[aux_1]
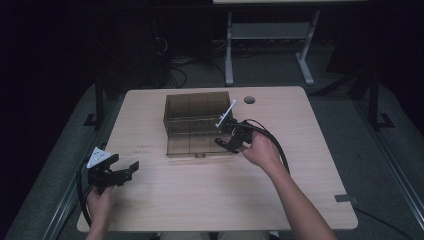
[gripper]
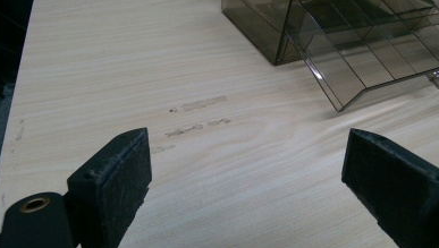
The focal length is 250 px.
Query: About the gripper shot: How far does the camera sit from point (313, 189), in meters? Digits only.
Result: 0.168
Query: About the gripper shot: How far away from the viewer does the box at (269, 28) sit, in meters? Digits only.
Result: 0.243
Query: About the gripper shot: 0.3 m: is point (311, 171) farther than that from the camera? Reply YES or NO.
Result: NO
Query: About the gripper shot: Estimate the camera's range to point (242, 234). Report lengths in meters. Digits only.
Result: 0.146
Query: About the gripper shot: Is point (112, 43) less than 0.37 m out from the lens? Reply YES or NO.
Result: YES
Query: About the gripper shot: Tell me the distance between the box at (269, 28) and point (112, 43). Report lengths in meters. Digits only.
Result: 0.165
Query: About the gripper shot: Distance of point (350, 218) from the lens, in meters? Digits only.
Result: 0.156
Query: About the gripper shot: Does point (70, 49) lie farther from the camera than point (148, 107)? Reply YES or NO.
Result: YES
